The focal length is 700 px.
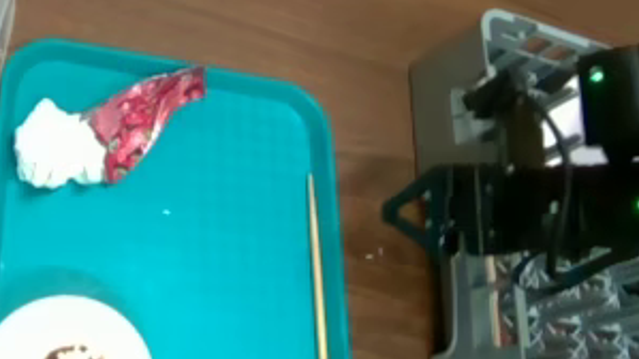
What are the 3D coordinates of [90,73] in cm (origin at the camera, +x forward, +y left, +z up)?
(57.2, 19.7, 9.1)

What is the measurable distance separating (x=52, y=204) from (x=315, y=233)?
0.769 ft

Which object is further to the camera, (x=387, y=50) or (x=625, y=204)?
(x=387, y=50)

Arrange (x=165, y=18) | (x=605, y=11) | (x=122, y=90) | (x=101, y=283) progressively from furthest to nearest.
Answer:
(x=605, y=11) > (x=165, y=18) > (x=122, y=90) > (x=101, y=283)

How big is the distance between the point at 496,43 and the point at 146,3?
35.1cm

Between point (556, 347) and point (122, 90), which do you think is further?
point (556, 347)

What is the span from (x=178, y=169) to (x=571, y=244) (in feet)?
0.989

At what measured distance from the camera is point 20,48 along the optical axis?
0.549 meters

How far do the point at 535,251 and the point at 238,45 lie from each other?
32.5 cm

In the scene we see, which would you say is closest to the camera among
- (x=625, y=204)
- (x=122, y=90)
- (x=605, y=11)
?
(x=625, y=204)

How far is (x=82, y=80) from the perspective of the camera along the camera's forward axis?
0.565 meters

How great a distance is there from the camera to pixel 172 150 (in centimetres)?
58.7

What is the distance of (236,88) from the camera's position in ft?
2.095

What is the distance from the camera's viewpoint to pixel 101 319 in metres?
0.468

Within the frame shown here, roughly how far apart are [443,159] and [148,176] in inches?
11.35

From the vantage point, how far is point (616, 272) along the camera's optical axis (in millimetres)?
743

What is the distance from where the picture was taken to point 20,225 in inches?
19.63

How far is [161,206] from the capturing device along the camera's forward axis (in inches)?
22.25

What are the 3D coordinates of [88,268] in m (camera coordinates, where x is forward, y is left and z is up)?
(0.516, 0.179, -0.069)

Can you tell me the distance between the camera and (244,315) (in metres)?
0.572

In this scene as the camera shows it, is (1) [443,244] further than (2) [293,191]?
No

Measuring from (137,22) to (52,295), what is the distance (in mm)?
266

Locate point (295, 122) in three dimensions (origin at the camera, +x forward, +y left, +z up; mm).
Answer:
(665, 25, 54)
